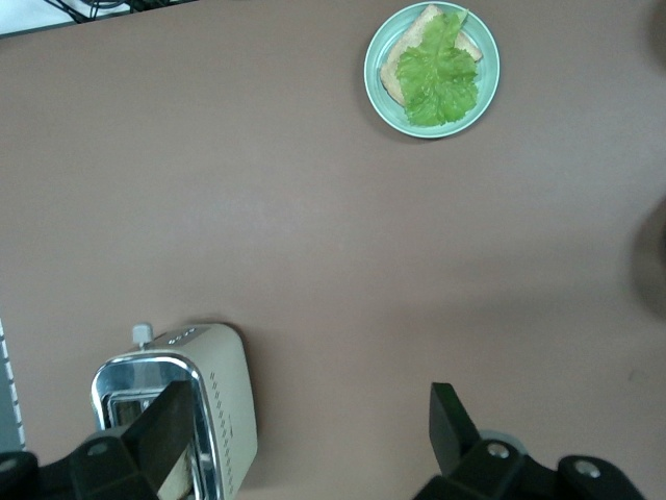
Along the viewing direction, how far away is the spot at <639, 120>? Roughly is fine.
60 centimetres.
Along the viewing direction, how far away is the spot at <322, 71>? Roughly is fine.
63 centimetres.
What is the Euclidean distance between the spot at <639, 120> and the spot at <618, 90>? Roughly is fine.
5 centimetres.
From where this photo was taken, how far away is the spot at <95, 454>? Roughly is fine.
10 centimetres.
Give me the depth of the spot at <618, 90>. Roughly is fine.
60 centimetres.
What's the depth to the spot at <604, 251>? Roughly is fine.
61 centimetres.
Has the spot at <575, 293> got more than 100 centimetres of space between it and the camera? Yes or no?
No.
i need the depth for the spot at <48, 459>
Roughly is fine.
70 centimetres.
